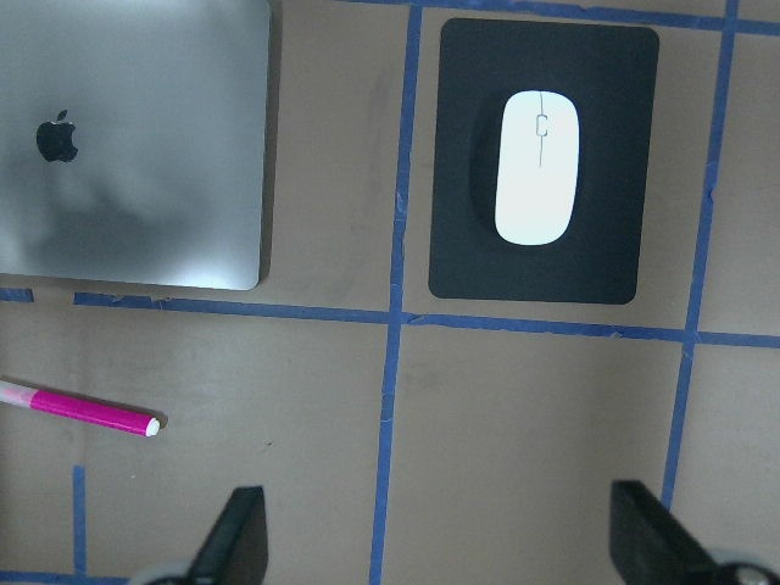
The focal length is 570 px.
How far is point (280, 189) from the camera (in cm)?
43.1
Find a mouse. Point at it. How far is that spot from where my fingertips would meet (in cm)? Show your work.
Where the fingertips would meet: pixel (434, 496), depth ≈ 16.0 cm
Mouse: pixel (540, 124), depth ≈ 40.8 cm
Forward = object depth − fingertip depth = 40.8 − 16.0 = 24.8 cm
Right of the fingertips ≈ 9.5 cm
Down from the fingertips ≈ -17.8 cm
Total distance = √(forward² + right² + down²) = √(24.8² + 9.5² + (-17.8)²) = 32.0 cm
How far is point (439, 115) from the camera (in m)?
0.427
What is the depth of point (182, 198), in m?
0.424
